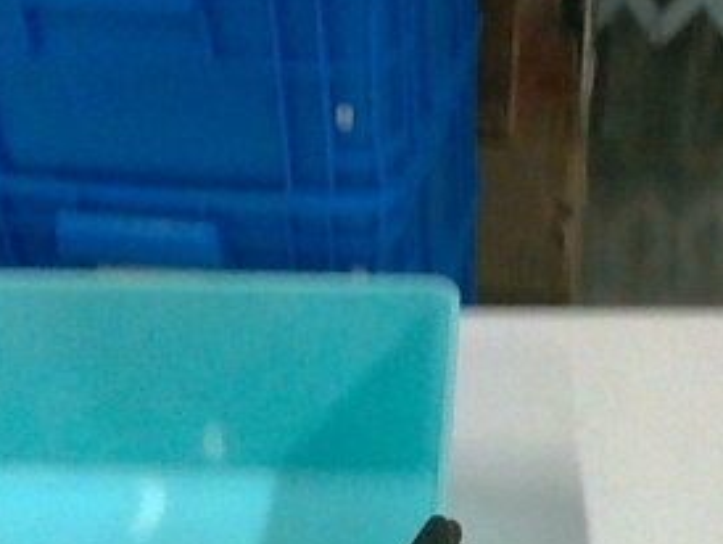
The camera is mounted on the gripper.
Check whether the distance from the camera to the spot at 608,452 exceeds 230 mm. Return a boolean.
true
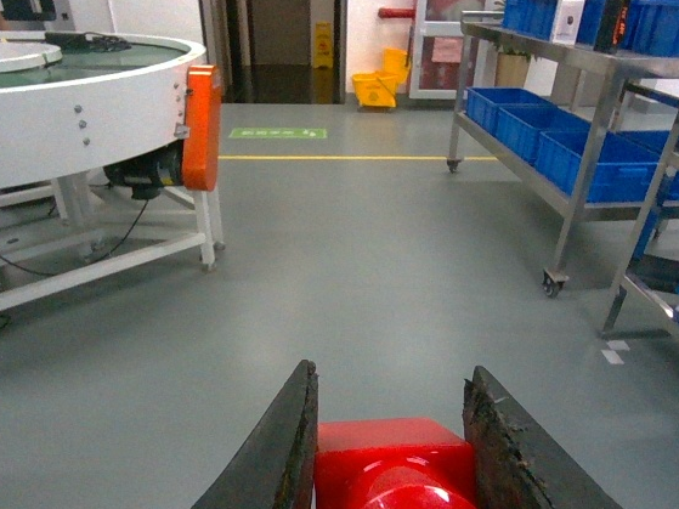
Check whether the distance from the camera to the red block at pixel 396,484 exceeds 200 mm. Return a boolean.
false
